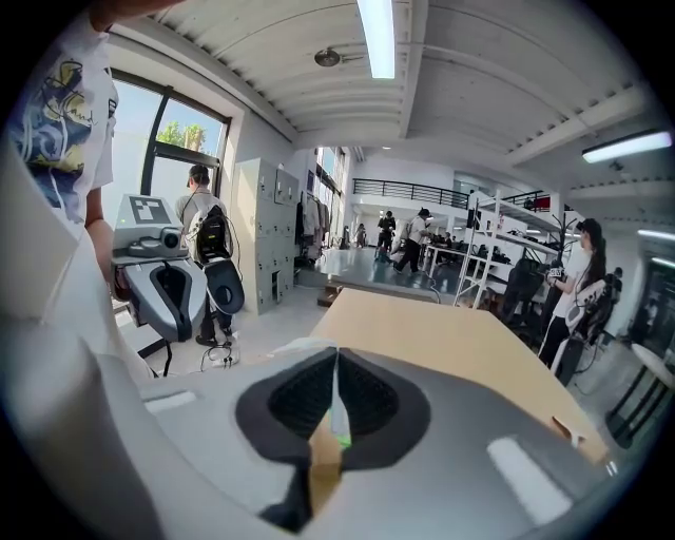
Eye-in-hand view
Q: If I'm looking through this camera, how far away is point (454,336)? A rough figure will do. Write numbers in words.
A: Fifty-eight centimetres.
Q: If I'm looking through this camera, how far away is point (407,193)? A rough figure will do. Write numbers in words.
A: Four hundred forty centimetres.
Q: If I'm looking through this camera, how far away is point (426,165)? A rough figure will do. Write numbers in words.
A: Four hundred two centimetres.
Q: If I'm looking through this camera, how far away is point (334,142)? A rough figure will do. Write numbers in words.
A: Two hundred twenty-three centimetres.
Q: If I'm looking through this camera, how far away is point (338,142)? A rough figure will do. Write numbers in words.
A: Two hundred twenty-two centimetres.
